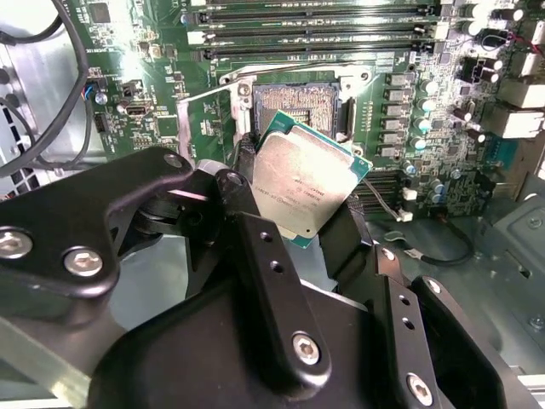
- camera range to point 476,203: 28.2 cm
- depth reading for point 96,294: 6.1 cm
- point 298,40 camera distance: 21.4 cm
